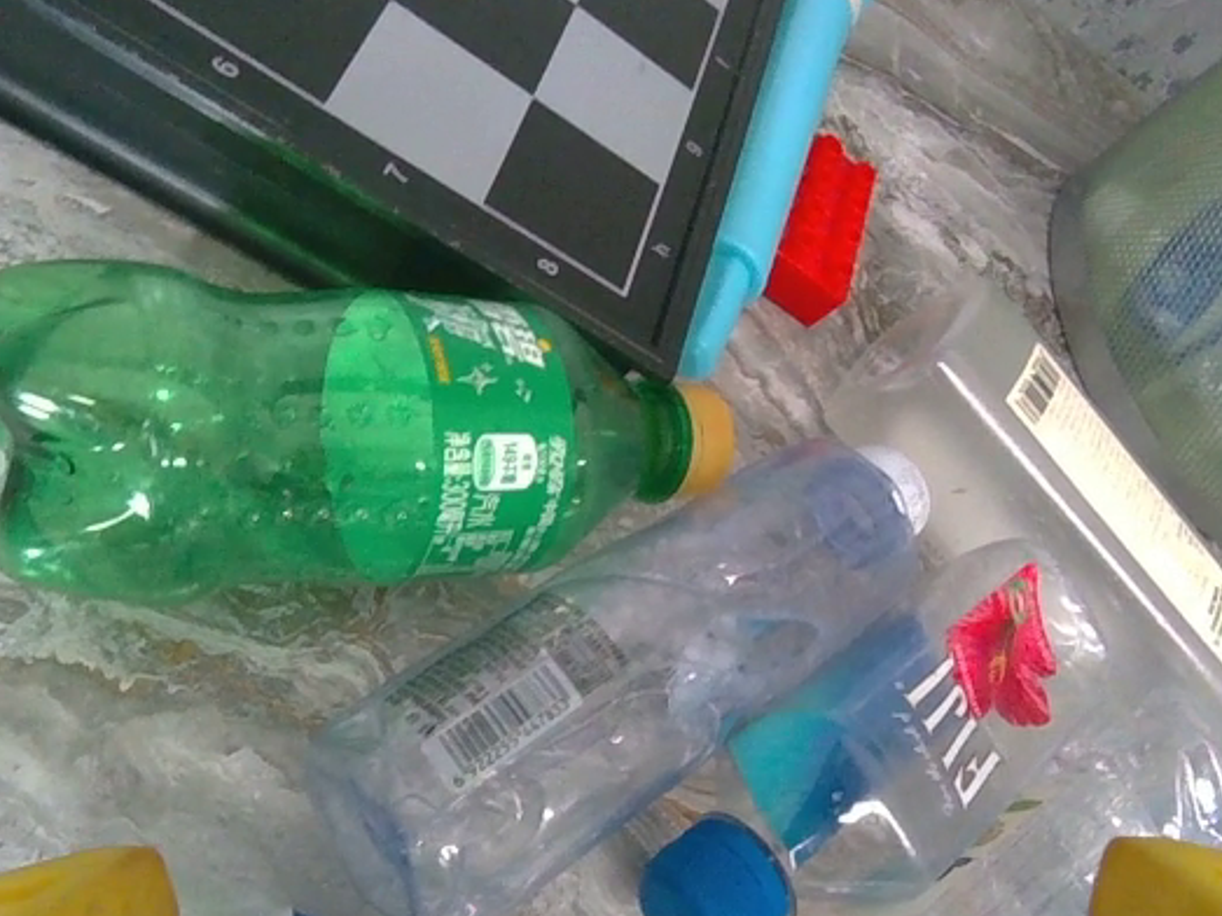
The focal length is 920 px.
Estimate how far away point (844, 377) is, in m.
0.32
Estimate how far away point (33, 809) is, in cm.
17.3
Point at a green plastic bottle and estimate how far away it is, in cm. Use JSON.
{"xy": [211, 438], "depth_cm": 15.0}
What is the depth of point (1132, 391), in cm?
38.8
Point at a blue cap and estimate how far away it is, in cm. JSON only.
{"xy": [713, 889], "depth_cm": 19.6}
